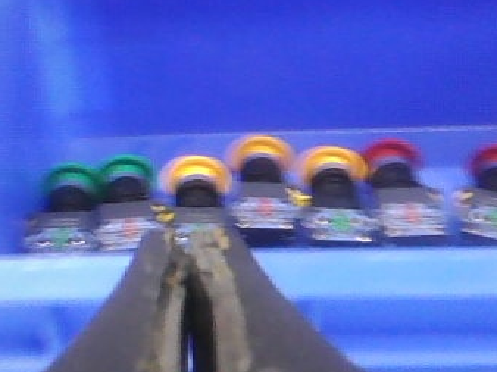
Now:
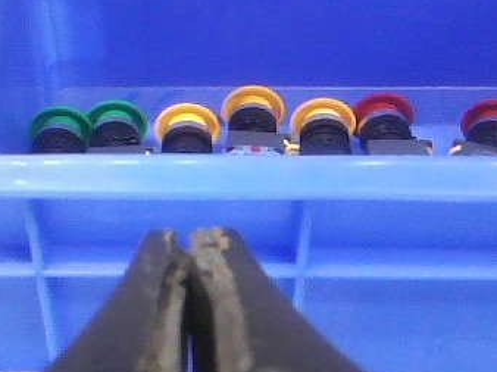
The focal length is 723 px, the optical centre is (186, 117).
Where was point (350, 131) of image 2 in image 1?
[360, 179]
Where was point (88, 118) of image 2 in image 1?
[100, 174]
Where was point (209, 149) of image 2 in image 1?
[219, 202]
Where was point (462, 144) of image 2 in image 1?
[472, 191]
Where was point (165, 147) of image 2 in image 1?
[176, 202]
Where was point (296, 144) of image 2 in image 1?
[307, 195]
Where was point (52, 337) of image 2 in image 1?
out of view
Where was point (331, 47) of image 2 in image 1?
[335, 92]
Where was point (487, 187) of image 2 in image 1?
[489, 281]
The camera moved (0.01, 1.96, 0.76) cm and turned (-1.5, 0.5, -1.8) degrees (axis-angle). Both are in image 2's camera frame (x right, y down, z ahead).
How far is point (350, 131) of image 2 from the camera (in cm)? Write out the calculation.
Match in image 1: (360, 179)
Lens distortion: small
Corrected for the turn = (360, 179) rotated by (1.5, -0.5, 1.8) degrees = (351, 165)
Disparity in y = 165 − 131 = 34 px
Pixels from centre = 165 − 117 = 48 px
Depth = (focal length × move down − pixels from centre × move ahead) / disparity = (723 × 1.96 − 48 × 0.76) / 34 = (1417.08 − 36.48) / 34 = 1380.6 / 34 = 40.6 cm
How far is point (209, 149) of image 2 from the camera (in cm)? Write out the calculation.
Match in image 1: (219, 202)
Lens distortion: small
Corrected for the turn = (219, 202) rotated by (1.5, -0.5, 1.8) degrees = (210, 184)
Disparity in y = 184 − 149 = 35 px
Pixels from centre = 184 − 117 = 67 px
Depth = (focal length × move down − pixels from centre × move ahead) / disparity = (723 × 1.96 − 67 × 0.76) / 35 = (1417.08 − 50.92) / 35 = 1366.16 / 35 = 39.0 cm
